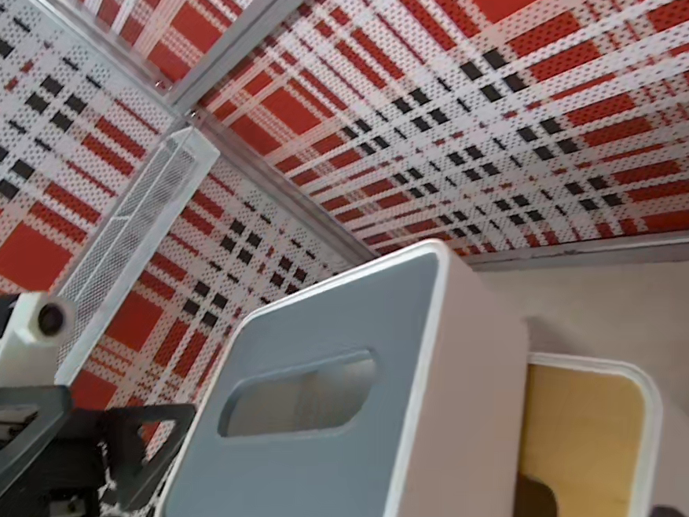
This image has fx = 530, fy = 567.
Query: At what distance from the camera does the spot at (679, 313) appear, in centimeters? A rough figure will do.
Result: 52cm
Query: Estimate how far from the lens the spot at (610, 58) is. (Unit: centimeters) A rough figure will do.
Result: 46cm
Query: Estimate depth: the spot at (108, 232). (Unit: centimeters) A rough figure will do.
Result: 72cm
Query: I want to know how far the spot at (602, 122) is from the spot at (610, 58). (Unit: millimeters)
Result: 79mm
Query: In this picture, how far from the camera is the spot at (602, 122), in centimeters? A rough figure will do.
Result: 52cm
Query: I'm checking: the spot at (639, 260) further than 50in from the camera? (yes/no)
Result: no
